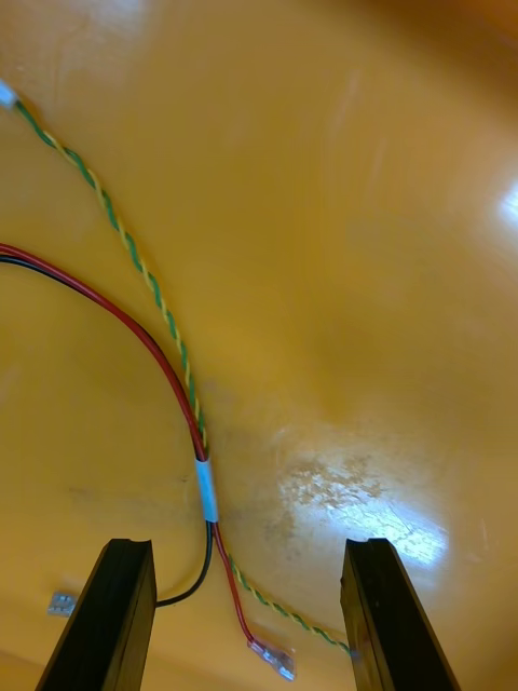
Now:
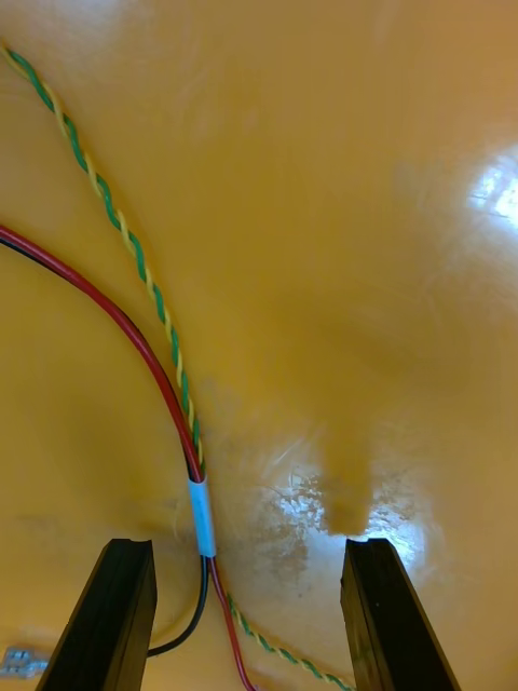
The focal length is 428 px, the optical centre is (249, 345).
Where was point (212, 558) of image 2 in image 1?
[215, 524]
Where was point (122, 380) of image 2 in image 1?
[144, 381]
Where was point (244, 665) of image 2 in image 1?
[244, 616]
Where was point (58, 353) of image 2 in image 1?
[95, 360]
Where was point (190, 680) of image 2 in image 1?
[200, 627]
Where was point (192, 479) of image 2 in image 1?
[198, 459]
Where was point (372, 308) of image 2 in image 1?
[337, 328]
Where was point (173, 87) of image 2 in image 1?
[180, 168]
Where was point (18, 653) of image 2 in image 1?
[63, 597]
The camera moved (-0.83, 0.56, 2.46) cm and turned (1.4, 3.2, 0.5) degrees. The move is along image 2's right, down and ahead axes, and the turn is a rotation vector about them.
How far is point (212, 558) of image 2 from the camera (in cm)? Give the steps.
Same point in image 1: (215, 524)
Lens distortion: small
With the camera's turn undone = (215, 524) rotated by (-1.4, -3.2, -0.5) degrees = (192, 538)
Shift in x = 192 - 212 = -20 px
Pixels from centre = 192 - 249 = -57 px
Depth = (focal length * move right - pixels from centre * move ahead) / shift = (428 * (-0.83) - (-57) * 2.46) / (-20) = (-355.24 - (-140.22)) / (-20) = -215.02 / (-20) = 10.8 cm
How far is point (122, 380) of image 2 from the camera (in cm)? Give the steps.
Same point in image 1: (144, 381)
Lens distortion: small
With the camera's turn undone = (144, 381) rotated by (-1.4, -3.2, -0.5) degrees = (118, 393)
Shift in y = 393 - 380 = 13 px
Pixels from centre = 393 - 345 = 48 px
Depth = (focal length * move down - pixels from centre * move ahead) / shift = (428 * 0.56 - 48 * 2.46) / 13 = (239.68 - 118.08) / 13 = 121.6 / 13 = 9.4 cm
